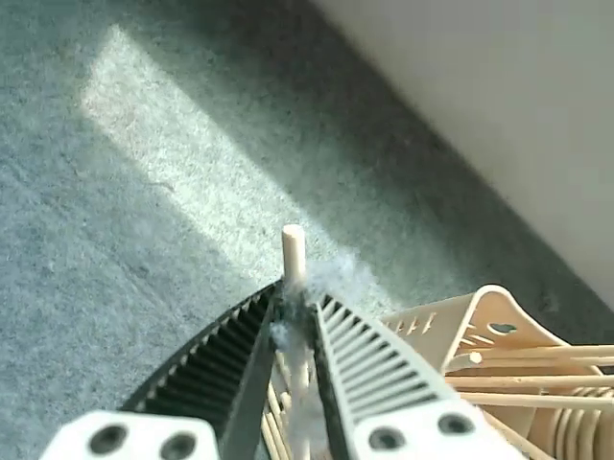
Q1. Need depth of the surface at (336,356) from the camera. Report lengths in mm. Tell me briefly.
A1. From where the picture was taken, the surface at (336,356) is about 97 millimeters away.

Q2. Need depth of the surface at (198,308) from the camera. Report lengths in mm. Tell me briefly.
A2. From where the picture was taken, the surface at (198,308) is about 319 millimeters away.

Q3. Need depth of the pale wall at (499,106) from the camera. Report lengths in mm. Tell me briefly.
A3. From where the picture was taken, the pale wall at (499,106) is about 394 millimeters away.

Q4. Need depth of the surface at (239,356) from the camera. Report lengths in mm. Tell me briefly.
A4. From where the picture was taken, the surface at (239,356) is about 97 millimeters away.

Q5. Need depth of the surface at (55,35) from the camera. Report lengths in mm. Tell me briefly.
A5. From where the picture was taken, the surface at (55,35) is about 334 millimeters away.

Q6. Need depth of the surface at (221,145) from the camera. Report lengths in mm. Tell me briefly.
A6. From where the picture was taken, the surface at (221,145) is about 362 millimeters away.

